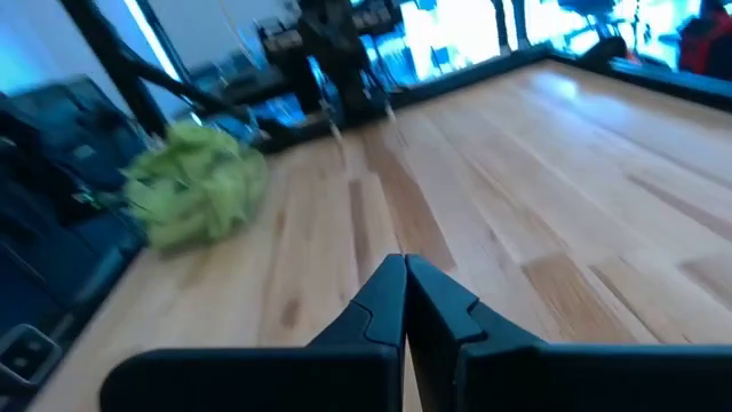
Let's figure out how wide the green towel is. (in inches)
7.0 inches
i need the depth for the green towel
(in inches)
18.7 inches
